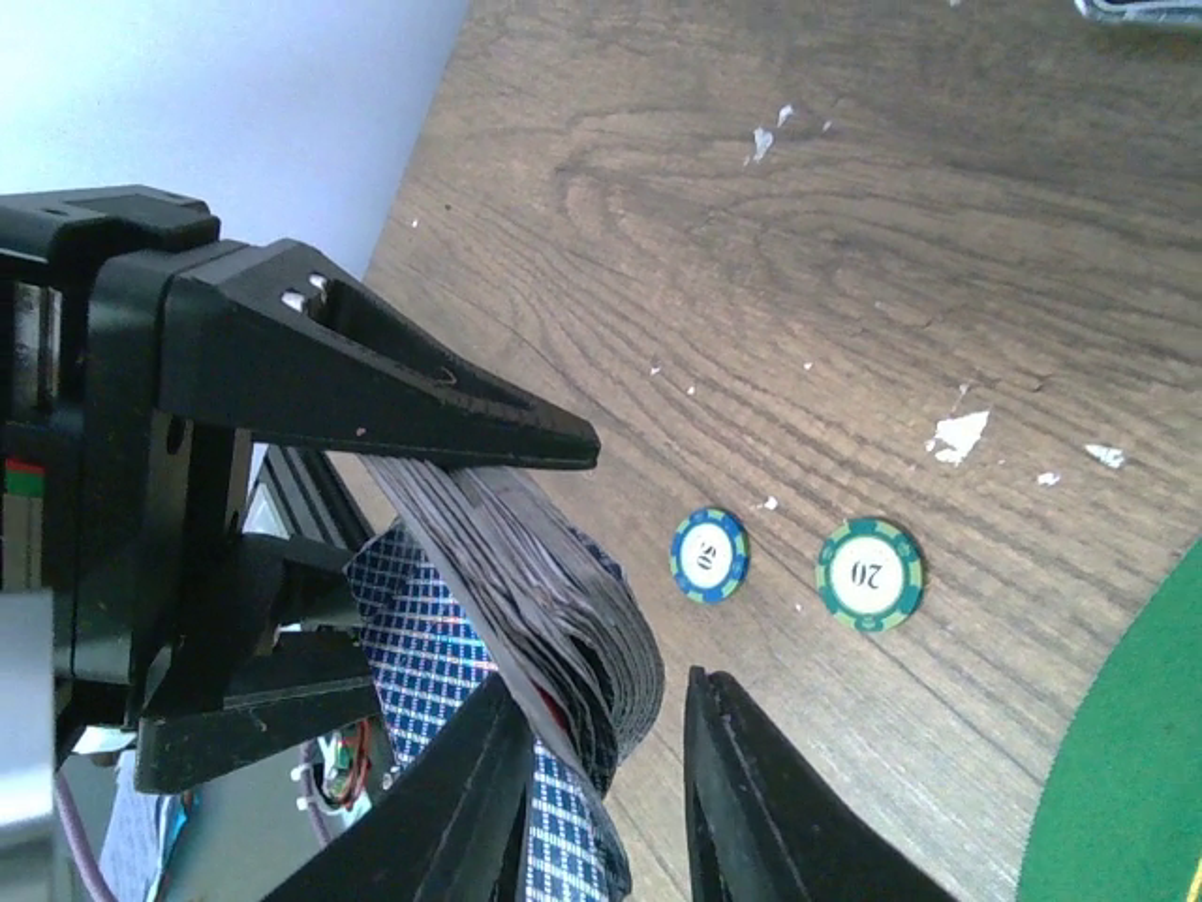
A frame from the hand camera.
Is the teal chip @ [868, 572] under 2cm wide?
no

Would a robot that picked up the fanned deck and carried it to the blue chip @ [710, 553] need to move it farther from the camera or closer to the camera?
farther

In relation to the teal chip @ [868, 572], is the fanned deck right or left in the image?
left

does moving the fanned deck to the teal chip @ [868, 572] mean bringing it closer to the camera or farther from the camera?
farther

